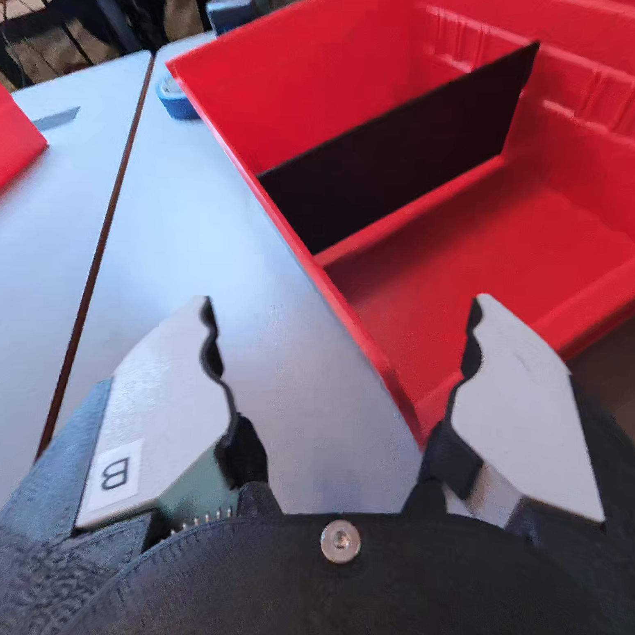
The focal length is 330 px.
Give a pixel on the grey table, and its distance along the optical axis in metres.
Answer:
(189, 228), 0.307 metres

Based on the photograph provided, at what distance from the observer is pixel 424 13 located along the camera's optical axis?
25.9 centimetres

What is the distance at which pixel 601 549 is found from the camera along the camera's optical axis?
4.9 cm

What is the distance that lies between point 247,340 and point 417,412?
0.452ft

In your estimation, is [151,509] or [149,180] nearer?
[151,509]

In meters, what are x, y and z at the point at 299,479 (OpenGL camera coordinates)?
(-0.009, -0.086, -0.177)

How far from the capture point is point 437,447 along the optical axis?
77 millimetres

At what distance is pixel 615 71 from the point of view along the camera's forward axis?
16.4 centimetres

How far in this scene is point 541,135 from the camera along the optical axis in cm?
21.6

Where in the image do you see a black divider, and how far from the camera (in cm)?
(398, 176), 21.9 cm

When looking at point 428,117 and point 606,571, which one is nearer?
point 606,571

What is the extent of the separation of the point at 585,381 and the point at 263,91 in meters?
0.308

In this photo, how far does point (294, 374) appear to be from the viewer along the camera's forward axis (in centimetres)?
20.9

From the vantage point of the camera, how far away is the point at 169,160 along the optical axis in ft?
1.230

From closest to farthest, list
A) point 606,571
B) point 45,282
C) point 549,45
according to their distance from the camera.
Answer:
point 606,571 → point 549,45 → point 45,282

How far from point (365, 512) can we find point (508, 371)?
122mm

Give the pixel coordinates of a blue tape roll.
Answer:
[174, 100]

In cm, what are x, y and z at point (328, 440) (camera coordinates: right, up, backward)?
(0.7, -6.8, -18.3)

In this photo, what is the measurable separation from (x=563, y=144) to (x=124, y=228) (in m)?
0.367

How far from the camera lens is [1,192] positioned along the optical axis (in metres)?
0.417
